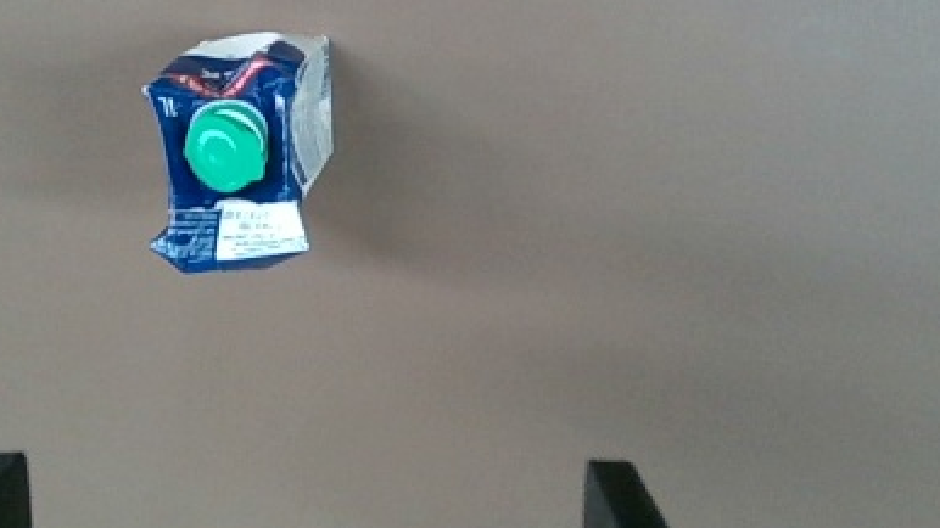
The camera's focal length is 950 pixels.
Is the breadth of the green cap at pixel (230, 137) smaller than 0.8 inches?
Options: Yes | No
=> No
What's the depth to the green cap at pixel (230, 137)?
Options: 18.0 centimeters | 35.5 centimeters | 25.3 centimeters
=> 35.5 centimeters
